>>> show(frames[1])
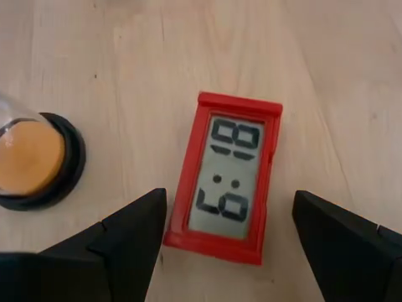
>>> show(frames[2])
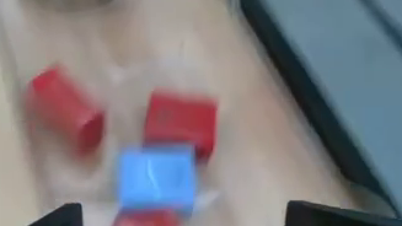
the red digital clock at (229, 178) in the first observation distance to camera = 10.3cm.
